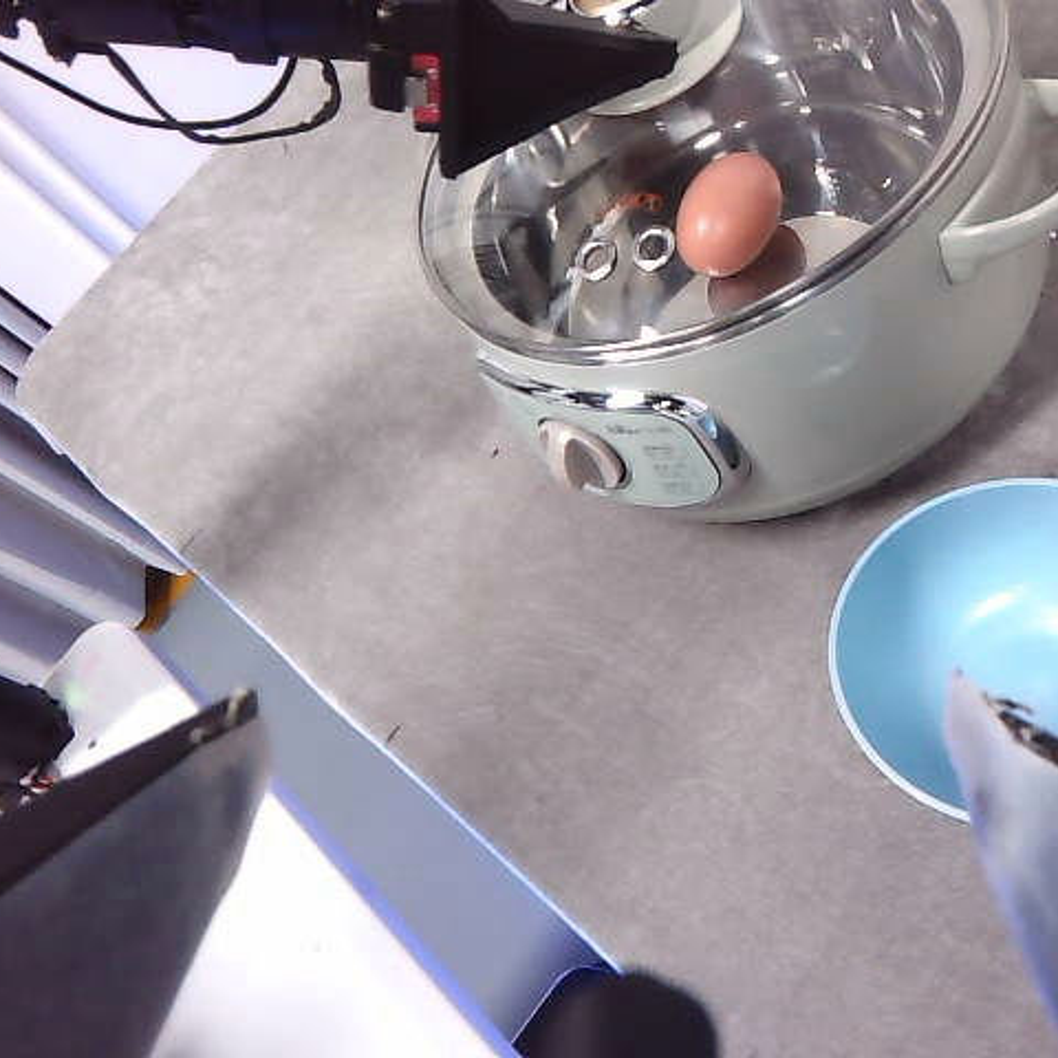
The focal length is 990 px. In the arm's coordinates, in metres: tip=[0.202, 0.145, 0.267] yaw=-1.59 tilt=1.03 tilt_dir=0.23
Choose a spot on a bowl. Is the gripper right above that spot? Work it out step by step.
Bowl: pixel (1052, 589)
Going straight down, the gripper lands at: (890, 1020)
Error right in the picture ≈ 0.080 m
Error up in the picture ≈ 0.134 m
Picture right, in the arm's axes = (cos(yaw), sin(yaw)) = (cos(-1.59), sin(-1.59)) = (-0.019, -1.000)
Picture up, in the arm's axes = (-sin(yaw), cos(yaw)) = (1.000, -0.019)
Move = error right * picture right + error up * picture up = 0.080 * (-0.019, -1.000) + 0.134 * (1.000, -0.019) = (0.132, -0.083) m
New position = tip + move = (0.202, 0.145) + (0.132, -0.083) = (0.334, 0.062) m
Length of the move = sqrt(0.132^2 + (-0.083)^2) = 0.156 m
Lined up (within 0.02 m)? 0.156 >= 0.02, so no
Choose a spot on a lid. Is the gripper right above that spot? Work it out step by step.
Lid: pixel (552, 247)
Going straight down, the gripper lands at: (890, 1020)
Error right in the picture ≈ -0.099 m
Error up in the picture ≈ 0.323 m
Picture right, in the arm's axes = (cos(yaw), sin(yaw)) = (cos(-1.59), sin(-1.59)) = (-0.019, -1.000)
Picture up, in the arm's axes = (-sin(yaw), cos(yaw)) = (1.000, -0.019)
Move = error right * picture right + error up * picture up = -0.099 * (-0.019, -1.000) + 0.323 * (1.000, -0.019) = (0.325, 0.093) m
New position = tip + move = (0.202, 0.145) + (0.325, 0.093) = (0.527, 0.238) m
Length of the move = sqrt(0.325^2 + 0.093^2) = 0.338 m
Lined up (within 0.02 m)? 0.338 >= 0.02, so no
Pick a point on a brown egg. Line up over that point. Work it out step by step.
Brown egg: pixel (728, 210)
Going straight down, the gripper lands at: (890, 1020)
Error right in the picture ≈ -0.011 m
Error up in the picture ≈ 0.296 m
Picture right, in the arm's axes = (cos(yaw), sin(yaw)) = (cos(-1.59), sin(-1.59)) = (-0.019, -1.000)
Picture up, in the arm's axes = (-sin(yaw), cos(yaw)) = (1.000, -0.019)
Move = error right * picture right + error up * picture up = -0.011 * (-0.019, -1.000) + 0.296 * (1.000, -0.019) = (0.296, 0.005) m
New position = tip + move = (0.202, 0.145) + (0.296, 0.005) = (0.498, 0.150) m
Length of the move = sqrt(0.296^2 + 0.005^2) = 0.296 m
Already lined up (within 0.02 m)? 0.296 >= 0.02, so no
